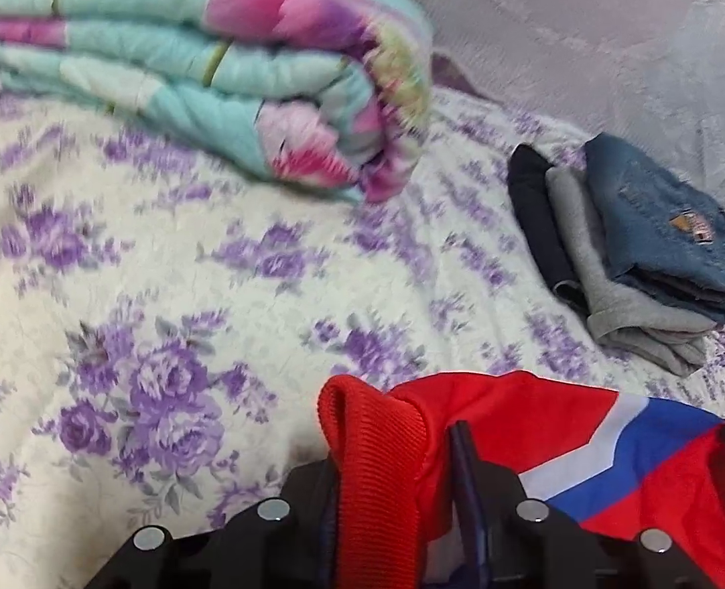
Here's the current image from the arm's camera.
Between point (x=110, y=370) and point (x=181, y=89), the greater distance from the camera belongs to point (x=181, y=89).
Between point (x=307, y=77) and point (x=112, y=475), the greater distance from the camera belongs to point (x=307, y=77).
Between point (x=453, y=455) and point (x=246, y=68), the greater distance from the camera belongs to point (x=246, y=68).
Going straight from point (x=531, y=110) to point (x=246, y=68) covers 52.5 cm.
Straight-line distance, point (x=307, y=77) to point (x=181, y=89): 7.9 cm.
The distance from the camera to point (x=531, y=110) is 57.8 cm.
